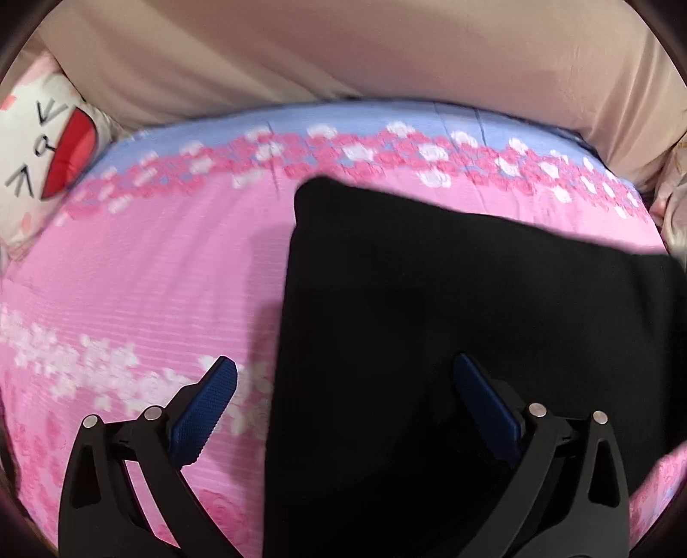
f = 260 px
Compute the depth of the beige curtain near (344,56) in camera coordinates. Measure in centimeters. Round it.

Around 25 centimeters.

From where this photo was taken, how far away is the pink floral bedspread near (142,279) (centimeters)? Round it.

Approximately 18 centimeters.

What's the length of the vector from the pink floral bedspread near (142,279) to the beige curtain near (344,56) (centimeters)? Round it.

My estimate is 34 centimeters.

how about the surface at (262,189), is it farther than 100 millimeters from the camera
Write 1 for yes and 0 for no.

1

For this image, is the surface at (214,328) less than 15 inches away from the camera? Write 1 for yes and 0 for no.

1

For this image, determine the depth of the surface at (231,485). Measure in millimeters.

The camera is 106 millimeters from the surface at (231,485).

